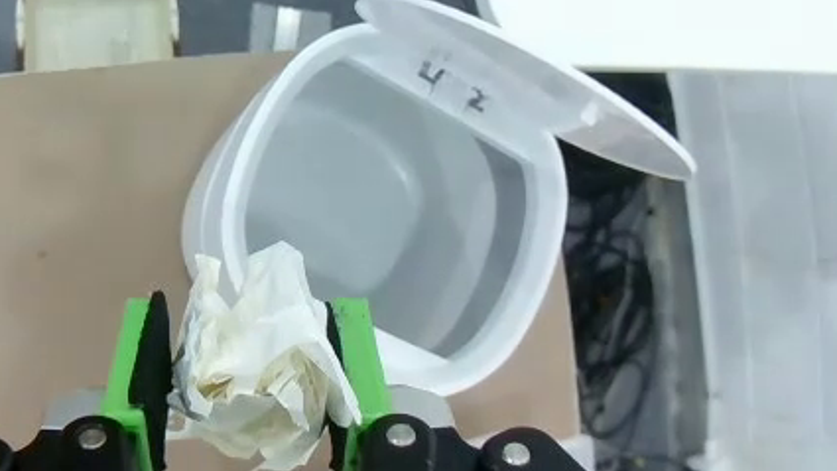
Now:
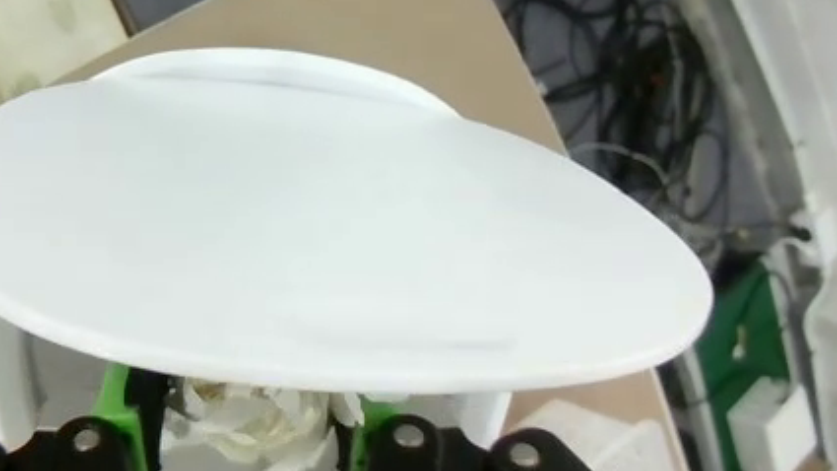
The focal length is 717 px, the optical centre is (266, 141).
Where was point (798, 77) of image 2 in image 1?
[732, 334]
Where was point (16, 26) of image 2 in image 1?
[77, 47]
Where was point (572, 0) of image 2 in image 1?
hidden
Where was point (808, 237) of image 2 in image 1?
out of view
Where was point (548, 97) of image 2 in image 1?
hidden
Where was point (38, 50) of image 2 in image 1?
hidden
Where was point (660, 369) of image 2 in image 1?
out of view
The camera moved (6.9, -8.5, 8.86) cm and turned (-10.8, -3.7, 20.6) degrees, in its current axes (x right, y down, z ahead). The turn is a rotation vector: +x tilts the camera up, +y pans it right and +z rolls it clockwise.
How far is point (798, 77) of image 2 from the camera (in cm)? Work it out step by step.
In image 1: (732, 334)
Lens distortion: too large to triangulate
Depth by eye ≈ 112.6 cm
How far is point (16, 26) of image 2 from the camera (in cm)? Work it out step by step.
In image 1: (77, 47)
Lens distortion: too large to triangulate
Depth by eye ≈ 105.9 cm
